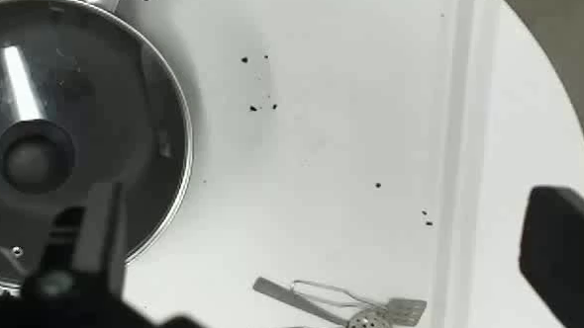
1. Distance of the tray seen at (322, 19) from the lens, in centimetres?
Looks like 68.8 cm.
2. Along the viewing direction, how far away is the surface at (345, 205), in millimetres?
That's 747 mm.
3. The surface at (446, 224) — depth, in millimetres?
763 mm from the camera.
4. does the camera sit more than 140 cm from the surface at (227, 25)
no
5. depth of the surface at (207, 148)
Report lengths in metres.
It's 0.703 m away.
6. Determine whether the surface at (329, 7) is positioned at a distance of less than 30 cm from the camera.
no
